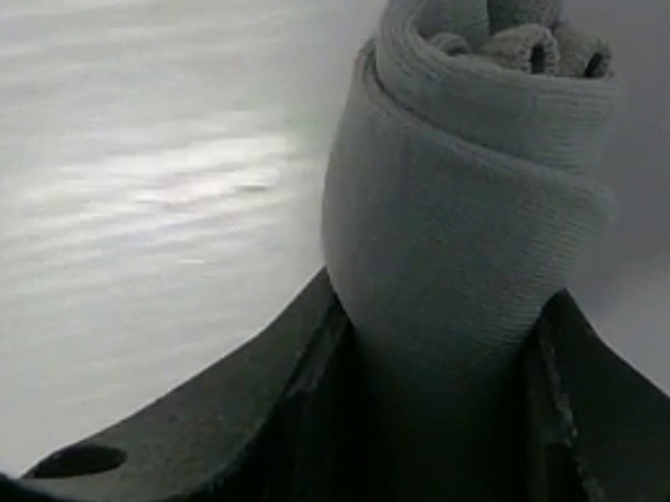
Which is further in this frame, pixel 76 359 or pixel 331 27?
pixel 76 359

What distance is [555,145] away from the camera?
0.101m

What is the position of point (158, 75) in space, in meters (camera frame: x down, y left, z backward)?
(-0.027, 0.026, -0.157)

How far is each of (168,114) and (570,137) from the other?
0.076m

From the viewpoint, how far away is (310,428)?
9.5cm

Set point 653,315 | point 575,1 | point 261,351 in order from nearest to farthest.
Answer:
1. point 261,351
2. point 575,1
3. point 653,315

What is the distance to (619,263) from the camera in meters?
0.163

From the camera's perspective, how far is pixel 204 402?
9.5cm

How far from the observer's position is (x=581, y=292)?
16.6 centimetres

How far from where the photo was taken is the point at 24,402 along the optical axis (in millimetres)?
186

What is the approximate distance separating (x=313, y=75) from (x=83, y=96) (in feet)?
0.115

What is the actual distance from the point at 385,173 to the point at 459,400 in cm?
2.8

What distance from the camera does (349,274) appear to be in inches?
4.32

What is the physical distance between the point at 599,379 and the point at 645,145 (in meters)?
0.069

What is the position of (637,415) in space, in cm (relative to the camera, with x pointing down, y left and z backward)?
(1.4, -2.6, -8.7)

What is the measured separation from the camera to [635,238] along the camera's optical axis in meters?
0.161

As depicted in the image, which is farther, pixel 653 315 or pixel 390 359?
pixel 653 315

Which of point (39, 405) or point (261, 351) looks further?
point (39, 405)

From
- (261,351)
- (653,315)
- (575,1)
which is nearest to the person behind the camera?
(261,351)

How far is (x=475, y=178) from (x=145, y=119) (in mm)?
75

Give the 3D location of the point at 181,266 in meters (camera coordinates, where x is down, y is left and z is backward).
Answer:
(0.002, 0.024, -0.171)

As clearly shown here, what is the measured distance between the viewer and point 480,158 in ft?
0.325

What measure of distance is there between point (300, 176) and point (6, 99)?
0.046 meters
